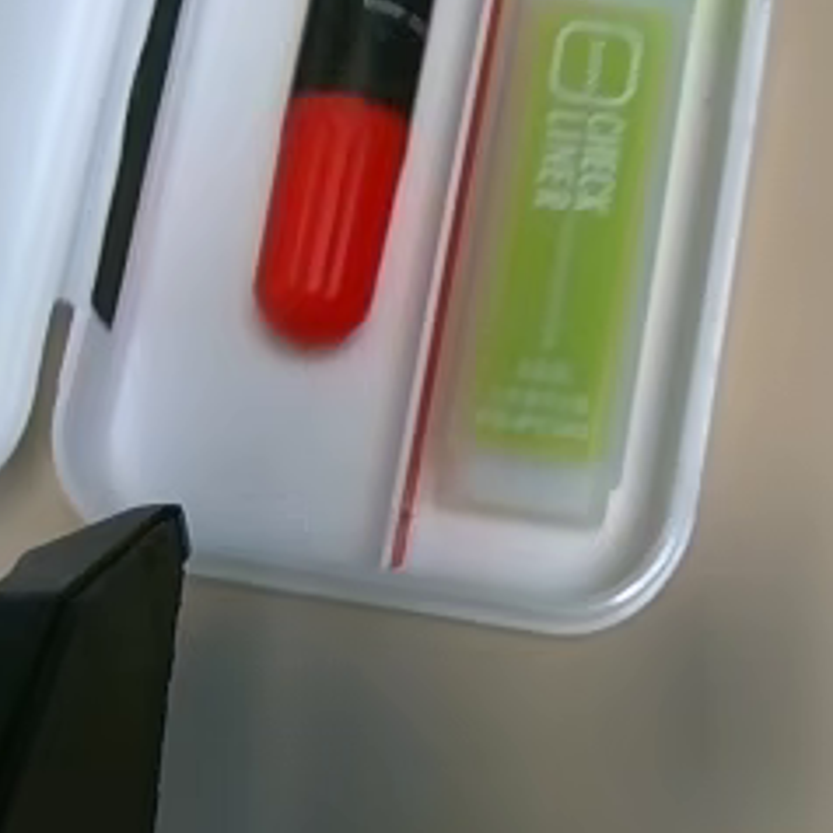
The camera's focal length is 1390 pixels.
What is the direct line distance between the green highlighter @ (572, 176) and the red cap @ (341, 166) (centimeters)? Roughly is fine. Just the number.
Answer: 3
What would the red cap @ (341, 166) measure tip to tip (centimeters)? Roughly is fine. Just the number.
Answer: 3
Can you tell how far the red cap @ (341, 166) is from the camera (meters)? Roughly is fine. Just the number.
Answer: 0.19
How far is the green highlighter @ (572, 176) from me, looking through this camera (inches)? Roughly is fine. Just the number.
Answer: 8
